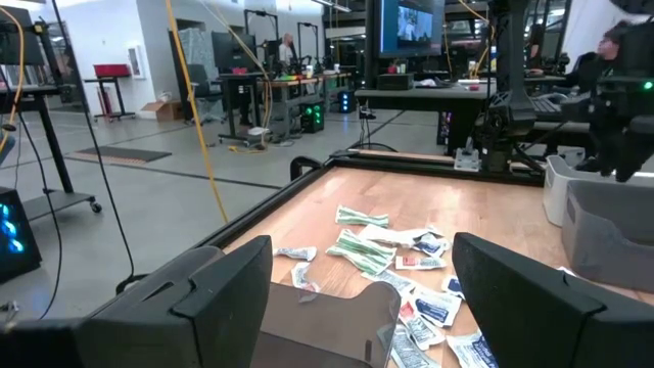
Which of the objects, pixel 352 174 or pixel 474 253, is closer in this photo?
pixel 474 253

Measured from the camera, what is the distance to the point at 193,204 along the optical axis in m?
2.648

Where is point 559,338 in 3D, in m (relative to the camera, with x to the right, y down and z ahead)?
(0.045, 0.029, 0.063)

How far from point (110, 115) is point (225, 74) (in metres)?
2.419

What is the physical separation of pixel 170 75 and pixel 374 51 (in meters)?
5.051

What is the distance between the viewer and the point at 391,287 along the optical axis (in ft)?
1.192

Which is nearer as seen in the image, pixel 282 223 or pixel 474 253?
pixel 474 253

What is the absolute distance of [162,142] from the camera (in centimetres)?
439.1

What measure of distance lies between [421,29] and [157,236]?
1980 millimetres

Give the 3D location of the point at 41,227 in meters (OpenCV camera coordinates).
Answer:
(-2.062, 0.286, 2.338)

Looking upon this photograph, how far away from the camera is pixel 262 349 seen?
0.960 ft

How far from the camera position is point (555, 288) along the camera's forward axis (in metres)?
0.067

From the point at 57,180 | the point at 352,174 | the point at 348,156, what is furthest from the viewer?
the point at 57,180

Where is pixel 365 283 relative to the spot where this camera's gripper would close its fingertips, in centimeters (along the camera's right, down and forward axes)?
(3.0, 9.1, 26.8)

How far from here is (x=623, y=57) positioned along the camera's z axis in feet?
1.453

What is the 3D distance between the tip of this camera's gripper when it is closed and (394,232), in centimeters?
39.2

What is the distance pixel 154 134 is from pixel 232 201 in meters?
2.918

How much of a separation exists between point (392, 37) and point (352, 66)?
4.031 meters

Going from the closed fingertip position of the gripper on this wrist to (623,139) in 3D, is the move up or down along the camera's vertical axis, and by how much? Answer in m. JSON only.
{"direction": "up", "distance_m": 0.084}

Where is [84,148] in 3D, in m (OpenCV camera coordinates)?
(-3.011, -0.474, 4.014)

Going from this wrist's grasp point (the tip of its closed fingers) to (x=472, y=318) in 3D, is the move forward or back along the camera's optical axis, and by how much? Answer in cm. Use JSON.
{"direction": "forward", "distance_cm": 21.3}

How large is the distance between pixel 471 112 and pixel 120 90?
5.687 metres

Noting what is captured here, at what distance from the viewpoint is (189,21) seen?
4.575m

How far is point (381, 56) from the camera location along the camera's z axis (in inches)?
43.61

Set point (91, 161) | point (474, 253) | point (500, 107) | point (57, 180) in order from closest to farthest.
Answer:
point (474, 253)
point (500, 107)
point (57, 180)
point (91, 161)

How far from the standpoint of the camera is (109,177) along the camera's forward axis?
3.293 metres

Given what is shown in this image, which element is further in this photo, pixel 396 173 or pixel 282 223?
pixel 396 173
